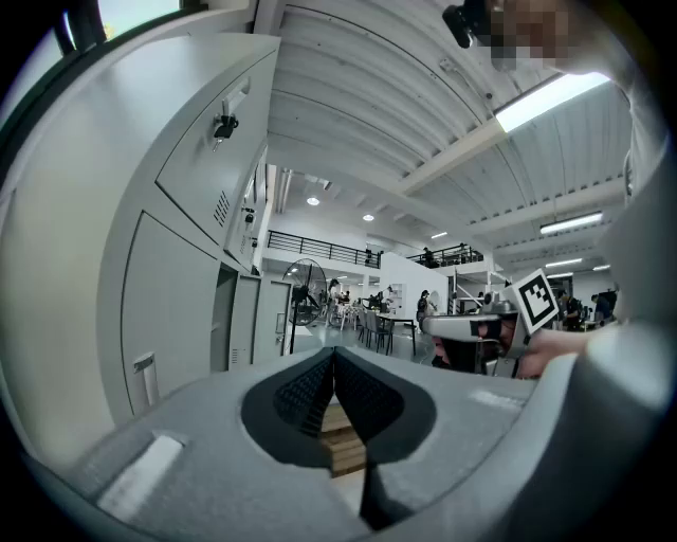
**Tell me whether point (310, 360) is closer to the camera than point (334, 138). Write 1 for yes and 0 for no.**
1

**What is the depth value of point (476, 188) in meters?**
1.65 metres

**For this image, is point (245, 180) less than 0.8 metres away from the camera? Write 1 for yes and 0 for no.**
1

